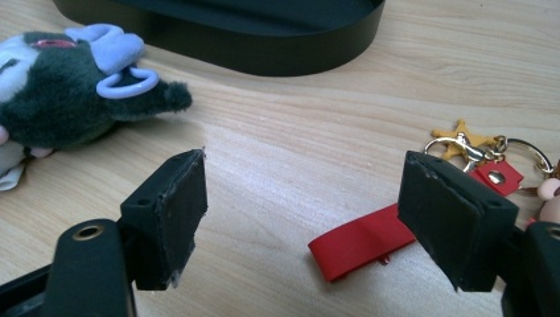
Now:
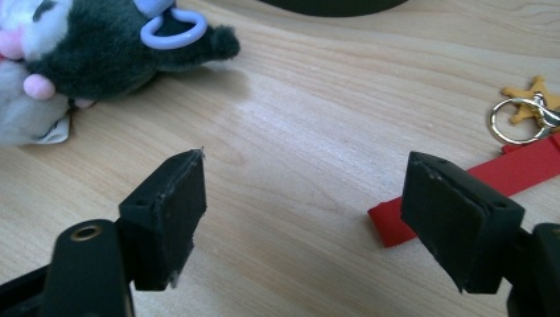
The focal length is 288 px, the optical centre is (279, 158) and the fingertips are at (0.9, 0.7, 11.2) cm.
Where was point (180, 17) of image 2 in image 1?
[136, 74]
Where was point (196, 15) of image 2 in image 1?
[149, 71]
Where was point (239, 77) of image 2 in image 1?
[193, 127]
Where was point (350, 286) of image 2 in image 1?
out of view
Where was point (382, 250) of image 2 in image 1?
[325, 286]
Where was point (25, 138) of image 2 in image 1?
out of view
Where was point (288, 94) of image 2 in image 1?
[238, 141]
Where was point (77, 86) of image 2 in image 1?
[30, 133]
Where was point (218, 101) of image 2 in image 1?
[172, 148]
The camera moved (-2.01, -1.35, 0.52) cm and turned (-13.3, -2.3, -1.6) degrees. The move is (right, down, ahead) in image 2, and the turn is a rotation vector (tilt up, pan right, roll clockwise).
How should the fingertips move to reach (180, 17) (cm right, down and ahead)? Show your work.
Match in image 1: (136, 74)
Lens distortion: small
Corrected for the turn = (136, 74) rotated by (13.3, 2.3, 1.6) degrees = (140, -7)
Disparity in x = 140 − 180 = -40 px
Pixels from centre = 140 − 279 = -139 px
Depth = (focal length × move right − pixels from centre × move ahead) ÷ disparity = (288 × (-2.01) − (-139) × 0.52) ÷ (-40) = (-578.88 − (-72.28)) ÷ (-40) = -506.6 ÷ (-40) = 12.7 cm
Right of the camera = (x − centre x) × depth ÷ focal length = (180 − 279) × 12.7 ÷ 288 = -4.4 cm
Down from the camera = (y − centre y) × depth ÷ focal length = (17 − 158) × 12.7 ÷ 288 = -6.2 cm
From the fingertips = (right, down, depth) − fingertips = (-4.4, -6.2, 12.7) − (0.9, 0.7, 11.2) = (-5.3, -6.9, 1.5) cm
Between the fingers? no
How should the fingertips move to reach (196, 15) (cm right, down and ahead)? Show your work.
Match in image 1: (149, 71)
Lens distortion: small
Corrected for the turn = (149, 71) rotated by (13.3, 2.3, 1.6) degrees = (153, -11)
Disparity in x = 153 − 196 = -43 px
Pixels from centre = 153 − 279 = -126 px
Depth = (focal length × move right − pixels from centre × move ahead) ÷ disparity = (288 × (-2.01) − (-126) × 0.52) ÷ (-43) = (-578.88 − (-65.52)) ÷ (-43) = -513.36 ÷ (-43) = 11.9 cm
Right of the camera = (x − centre x) × depth ÷ focal length = (196 − 279) × 11.9 ÷ 288 = -3.4 cm
Down from the camera = (y − centre y) × depth ÷ focal length = (15 − 158) × 11.9 ÷ 288 = -5.9 cm
From the fingertips = (right, down, depth) − fingertips = (-3.4, -5.9, 11.9) − (0.9, 0.7, 11.2) = (-4.3, -6.6, 0.7) cm
Between the fingers? no
